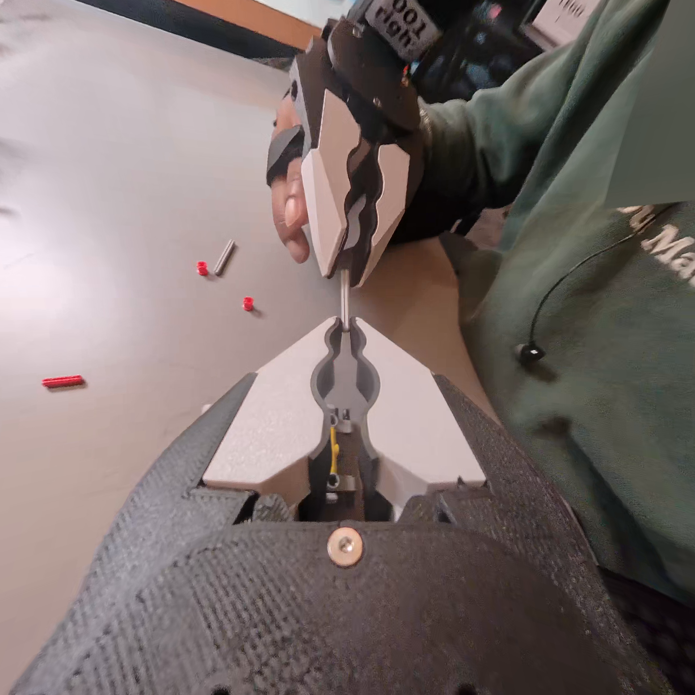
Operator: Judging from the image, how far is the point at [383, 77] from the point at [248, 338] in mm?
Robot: Close to 190 millimetres.
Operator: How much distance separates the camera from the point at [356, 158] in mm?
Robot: Approximately 198 millimetres.
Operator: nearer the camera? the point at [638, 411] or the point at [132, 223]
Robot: It's the point at [638, 411].
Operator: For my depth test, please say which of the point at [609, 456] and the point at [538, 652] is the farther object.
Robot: That would be the point at [609, 456].
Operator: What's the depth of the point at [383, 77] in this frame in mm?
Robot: It's 184 millimetres away.
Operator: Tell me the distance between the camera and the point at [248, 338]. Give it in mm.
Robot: Estimated at 205 millimetres.
